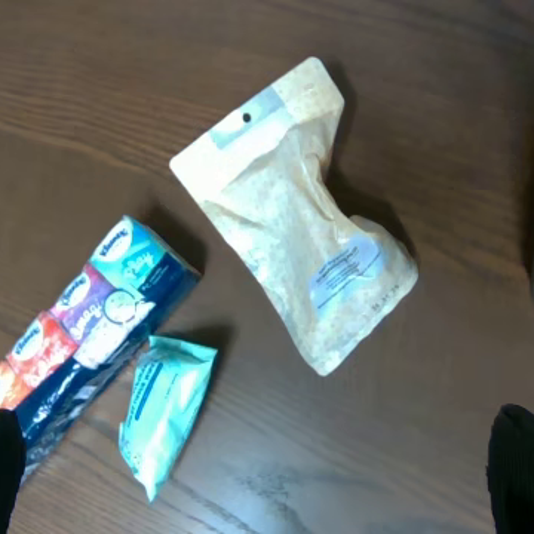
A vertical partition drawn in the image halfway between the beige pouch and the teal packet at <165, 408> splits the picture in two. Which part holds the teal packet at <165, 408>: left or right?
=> left
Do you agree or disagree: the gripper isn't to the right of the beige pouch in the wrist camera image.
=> agree
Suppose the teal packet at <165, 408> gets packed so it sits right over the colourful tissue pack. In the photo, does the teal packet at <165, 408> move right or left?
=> left
